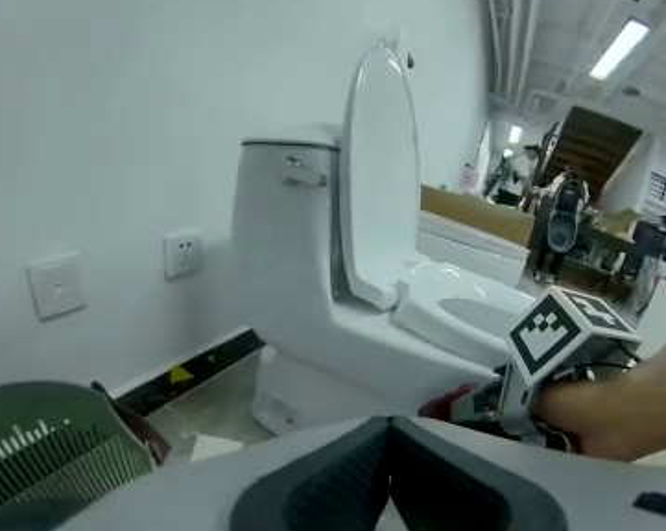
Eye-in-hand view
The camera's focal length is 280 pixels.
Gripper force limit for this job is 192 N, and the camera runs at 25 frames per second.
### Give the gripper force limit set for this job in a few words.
192 N

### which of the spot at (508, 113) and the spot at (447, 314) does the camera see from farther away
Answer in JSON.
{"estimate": "spot at (508, 113)"}

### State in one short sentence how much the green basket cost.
The photo can't tell me what the basket cost.

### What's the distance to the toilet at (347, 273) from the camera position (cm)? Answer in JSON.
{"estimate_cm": 40.2}

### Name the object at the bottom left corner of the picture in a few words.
A green slatted plastic basket

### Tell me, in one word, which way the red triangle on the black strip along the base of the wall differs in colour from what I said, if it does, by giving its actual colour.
Yellow

